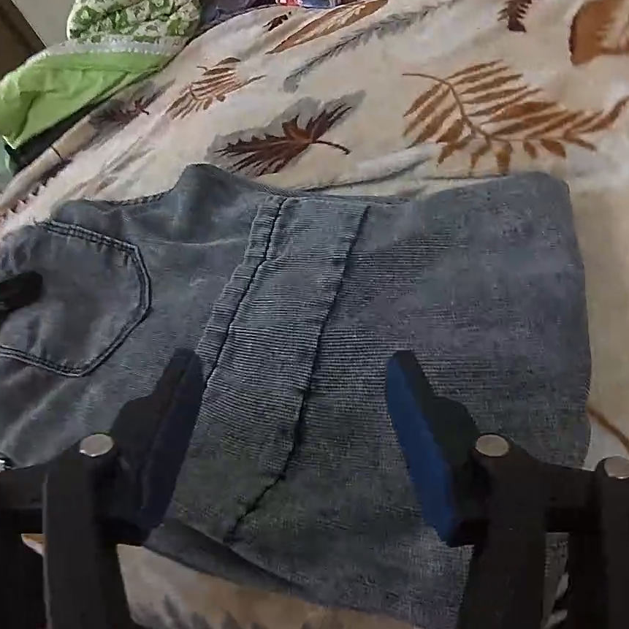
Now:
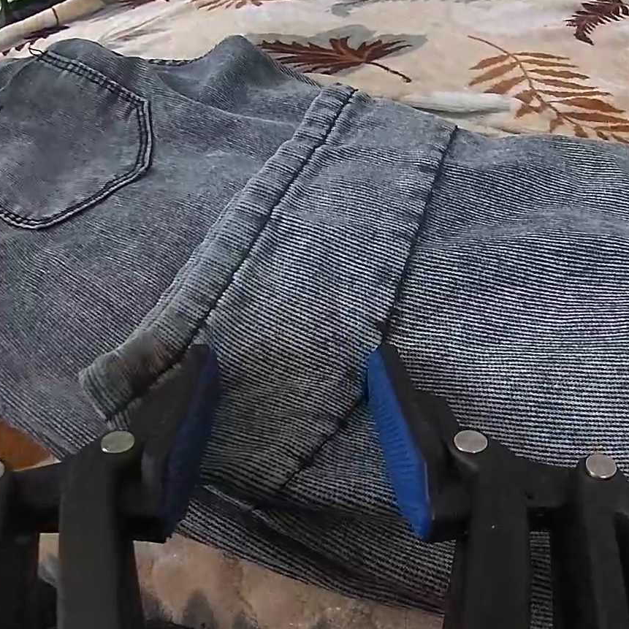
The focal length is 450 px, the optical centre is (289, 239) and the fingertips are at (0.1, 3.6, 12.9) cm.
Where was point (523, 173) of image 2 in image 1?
[420, 241]
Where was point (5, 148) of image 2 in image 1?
[43, 314]
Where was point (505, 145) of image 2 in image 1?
[411, 211]
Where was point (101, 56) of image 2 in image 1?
[92, 216]
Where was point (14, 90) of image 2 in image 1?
[36, 262]
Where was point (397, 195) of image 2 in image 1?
[314, 291]
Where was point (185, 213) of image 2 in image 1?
[178, 343]
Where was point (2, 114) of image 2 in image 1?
[32, 284]
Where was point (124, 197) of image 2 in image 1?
[136, 337]
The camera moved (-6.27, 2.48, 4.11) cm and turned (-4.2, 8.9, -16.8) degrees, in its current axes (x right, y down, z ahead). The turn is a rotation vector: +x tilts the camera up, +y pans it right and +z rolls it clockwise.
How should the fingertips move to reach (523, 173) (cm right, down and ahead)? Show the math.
In image 1: (420, 241)
Lens distortion: too large to triangulate
Depth by eye ≈ 15.5 cm
Right of the camera ≈ 9.0 cm
Down from the camera ≈ -2.5 cm
From the fingertips = (right, down, depth) - fingertips = (9.0, -2.5, 15.5) - (0.1, 3.6, 12.9) = (8.9, -6.1, 2.6) cm
Between the fingers? no
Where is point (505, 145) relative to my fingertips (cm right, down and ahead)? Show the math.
In image 1: (411, 211)
Lens distortion: too large to triangulate
Depth by eye ≈ 16.9 cm
Right of the camera ≈ 9.0 cm
Down from the camera ≈ -3.9 cm
From the fingertips = (right, down, depth) - fingertips = (9.0, -3.9, 16.9) - (0.1, 3.6, 12.9) = (8.9, -7.5, 4.0) cm
Between the fingers? no
